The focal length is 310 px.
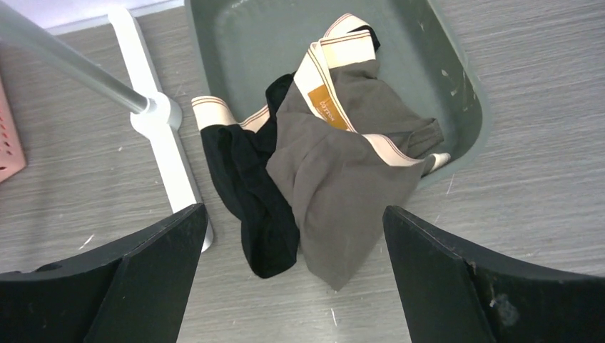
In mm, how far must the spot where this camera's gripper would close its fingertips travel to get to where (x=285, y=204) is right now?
130

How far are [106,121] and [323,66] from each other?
1.015 ft

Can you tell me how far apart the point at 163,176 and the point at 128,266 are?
0.304 meters

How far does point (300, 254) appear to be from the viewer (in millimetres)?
334

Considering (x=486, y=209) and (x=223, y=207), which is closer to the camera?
(x=486, y=209)

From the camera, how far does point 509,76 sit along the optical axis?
34.6 centimetres

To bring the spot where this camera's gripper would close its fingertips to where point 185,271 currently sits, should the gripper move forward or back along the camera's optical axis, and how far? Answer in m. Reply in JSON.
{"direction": "back", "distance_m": 0.025}

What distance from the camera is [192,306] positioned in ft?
1.112

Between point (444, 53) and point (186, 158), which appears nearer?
point (444, 53)

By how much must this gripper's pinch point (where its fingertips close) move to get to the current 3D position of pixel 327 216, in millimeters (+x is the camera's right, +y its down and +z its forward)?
(27, 18, 117)

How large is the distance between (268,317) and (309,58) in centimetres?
27.8

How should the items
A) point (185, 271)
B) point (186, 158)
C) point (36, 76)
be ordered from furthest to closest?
point (36, 76) → point (186, 158) → point (185, 271)

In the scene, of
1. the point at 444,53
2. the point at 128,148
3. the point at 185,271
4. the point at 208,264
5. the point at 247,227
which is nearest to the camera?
the point at 185,271

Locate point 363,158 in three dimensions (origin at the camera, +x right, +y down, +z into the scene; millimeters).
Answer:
(61, -15, 289)

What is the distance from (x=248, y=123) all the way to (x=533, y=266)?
1.084ft

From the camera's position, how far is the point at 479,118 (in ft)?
0.926

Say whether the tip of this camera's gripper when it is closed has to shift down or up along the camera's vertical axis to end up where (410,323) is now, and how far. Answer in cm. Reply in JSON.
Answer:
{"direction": "down", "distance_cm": 3.7}

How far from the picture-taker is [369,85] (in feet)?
1.144

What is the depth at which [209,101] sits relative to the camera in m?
0.320

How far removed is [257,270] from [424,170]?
17.9 cm

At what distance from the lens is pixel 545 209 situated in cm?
30.6

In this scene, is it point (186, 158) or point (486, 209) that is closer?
point (486, 209)

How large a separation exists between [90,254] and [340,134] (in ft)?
0.766

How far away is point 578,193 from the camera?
305 mm

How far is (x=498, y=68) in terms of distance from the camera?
35.0 centimetres

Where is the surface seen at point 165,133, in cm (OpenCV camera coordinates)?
(-16.2, -5.1, 37.6)

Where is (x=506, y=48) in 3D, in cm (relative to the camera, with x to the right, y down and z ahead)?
(24.1, -14.7, 35.5)
